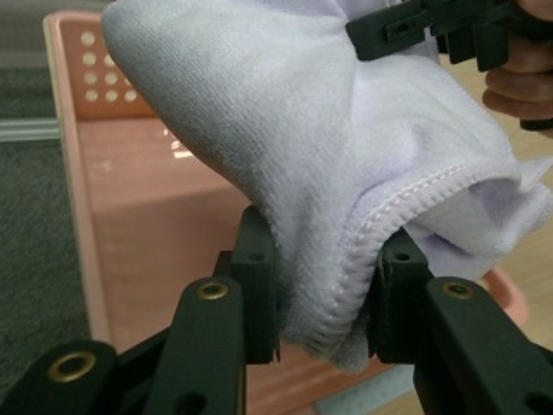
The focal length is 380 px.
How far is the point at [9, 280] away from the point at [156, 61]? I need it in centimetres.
Around 96.4 cm
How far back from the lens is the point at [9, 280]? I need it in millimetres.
Around 852 mm
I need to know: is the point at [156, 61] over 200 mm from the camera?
No
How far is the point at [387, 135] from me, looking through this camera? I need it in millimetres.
Around 98 mm
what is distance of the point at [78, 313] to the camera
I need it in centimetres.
Around 85.2 cm
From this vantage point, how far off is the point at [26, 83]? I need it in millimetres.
Around 1286 mm
